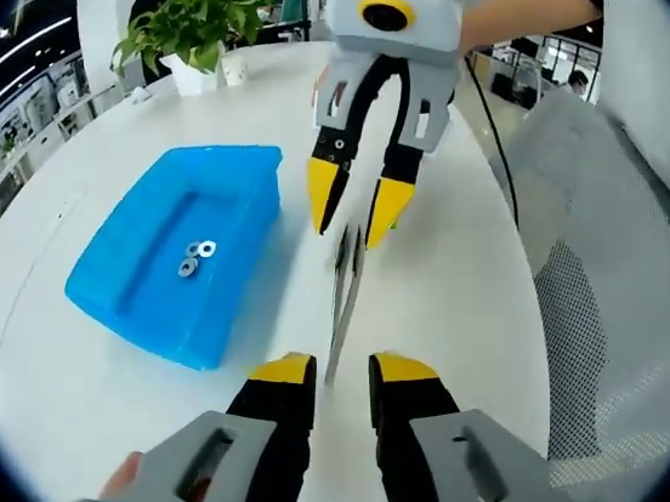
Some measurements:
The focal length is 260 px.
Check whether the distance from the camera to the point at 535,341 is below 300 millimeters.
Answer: Yes.
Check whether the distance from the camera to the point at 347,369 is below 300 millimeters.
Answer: Yes.
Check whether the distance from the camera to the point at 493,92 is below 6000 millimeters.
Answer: Yes.
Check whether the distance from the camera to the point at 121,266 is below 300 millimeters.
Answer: Yes.
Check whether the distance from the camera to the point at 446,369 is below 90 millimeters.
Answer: No.
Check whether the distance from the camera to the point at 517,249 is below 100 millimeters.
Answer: No.
